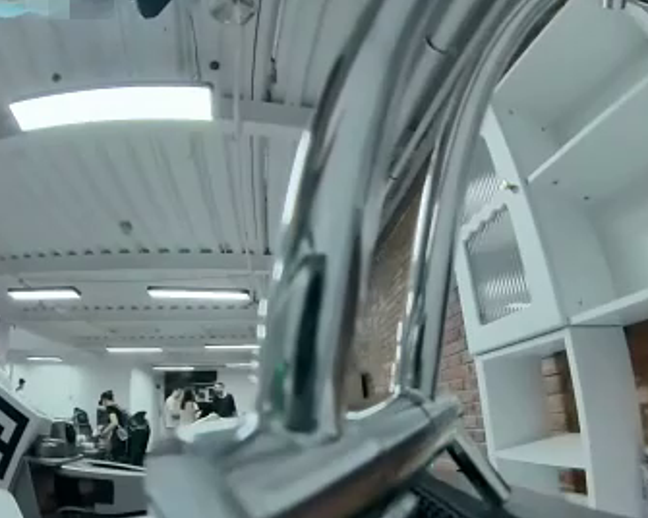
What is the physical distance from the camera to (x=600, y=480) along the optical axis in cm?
24.4

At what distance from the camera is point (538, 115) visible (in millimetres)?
667

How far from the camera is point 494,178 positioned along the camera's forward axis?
620 mm

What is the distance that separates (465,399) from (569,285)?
2.873ft

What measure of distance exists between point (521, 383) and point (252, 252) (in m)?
3.277

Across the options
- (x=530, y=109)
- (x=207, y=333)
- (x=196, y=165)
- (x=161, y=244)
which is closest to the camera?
(x=530, y=109)

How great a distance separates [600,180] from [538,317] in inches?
14.19

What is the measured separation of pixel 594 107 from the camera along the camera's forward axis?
0.548 metres

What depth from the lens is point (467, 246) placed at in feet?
2.329

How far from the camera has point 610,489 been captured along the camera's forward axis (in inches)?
9.20

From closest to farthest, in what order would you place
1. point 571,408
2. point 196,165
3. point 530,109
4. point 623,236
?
point 623,236 → point 571,408 → point 530,109 → point 196,165

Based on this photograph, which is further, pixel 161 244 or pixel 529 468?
pixel 161 244

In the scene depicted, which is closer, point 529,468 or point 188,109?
point 529,468

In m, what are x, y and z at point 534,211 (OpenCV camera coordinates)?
(0.406, -0.115, 0.490)

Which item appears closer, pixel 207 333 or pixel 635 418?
pixel 635 418

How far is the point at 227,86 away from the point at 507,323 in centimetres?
197.7

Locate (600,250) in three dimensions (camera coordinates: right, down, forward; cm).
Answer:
(62.5, -5.7, 49.2)

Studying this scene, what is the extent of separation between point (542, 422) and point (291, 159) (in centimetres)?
229.3

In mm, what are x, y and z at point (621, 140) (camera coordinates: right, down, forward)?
(520, -266, 366)

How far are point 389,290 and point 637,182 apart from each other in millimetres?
1766

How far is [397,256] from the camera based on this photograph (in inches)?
79.31

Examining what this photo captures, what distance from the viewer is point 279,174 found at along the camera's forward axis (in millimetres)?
2471

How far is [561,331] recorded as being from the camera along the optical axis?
1.274 feet
